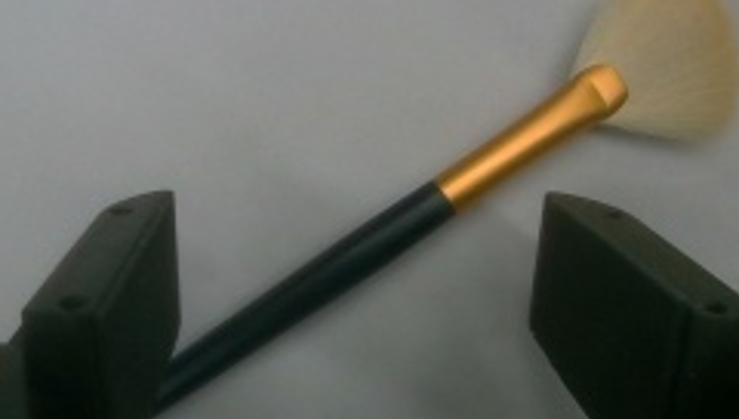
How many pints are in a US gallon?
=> There are 8 US pints in a US gallon.
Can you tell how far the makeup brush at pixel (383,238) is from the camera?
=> 11.7 cm from the camera.
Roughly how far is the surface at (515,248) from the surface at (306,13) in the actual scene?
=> 5.7 cm or so.
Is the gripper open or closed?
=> It's open.
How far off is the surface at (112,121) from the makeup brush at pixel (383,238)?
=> I get 5.5 cm.
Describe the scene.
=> A fan-shaped brush with pale bristles, a gold-coloured metal collar and a dark handle lies diagonally on a plain grey surface. Two dark gripper fingers reach in from the lower left and lower right. Nothing else is in view.
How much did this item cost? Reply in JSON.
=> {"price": null, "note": "can't tell from the photo"}
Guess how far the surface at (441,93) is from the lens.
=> Estimated at 12.4 cm.
